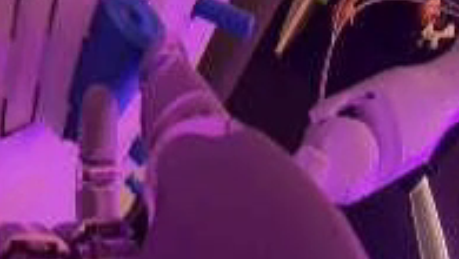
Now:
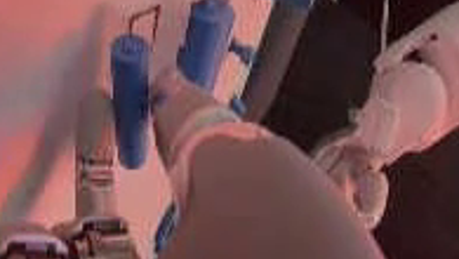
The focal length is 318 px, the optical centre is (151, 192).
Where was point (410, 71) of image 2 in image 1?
[344, 125]
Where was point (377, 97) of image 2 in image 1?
[309, 146]
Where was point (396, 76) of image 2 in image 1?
[330, 128]
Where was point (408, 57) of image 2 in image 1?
[343, 111]
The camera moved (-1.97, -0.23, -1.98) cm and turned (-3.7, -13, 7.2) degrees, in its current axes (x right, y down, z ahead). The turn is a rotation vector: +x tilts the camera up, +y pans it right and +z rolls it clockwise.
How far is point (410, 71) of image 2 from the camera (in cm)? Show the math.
Match in image 1: (344, 125)
Lens distortion: too large to triangulate
Estimated depth ~ 30.8 cm
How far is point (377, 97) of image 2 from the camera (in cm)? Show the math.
Match in image 1: (309, 146)
Lens distortion: too large to triangulate
Estimated depth ~ 33.8 cm
